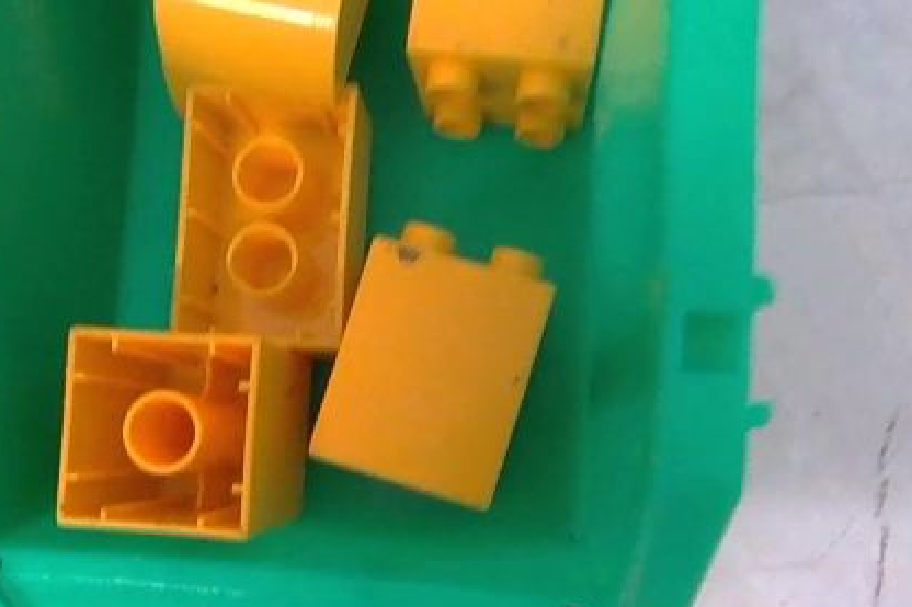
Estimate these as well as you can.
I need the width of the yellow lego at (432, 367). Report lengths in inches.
roughly 1.2 in
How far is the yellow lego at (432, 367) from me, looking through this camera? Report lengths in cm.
roughly 14.2 cm
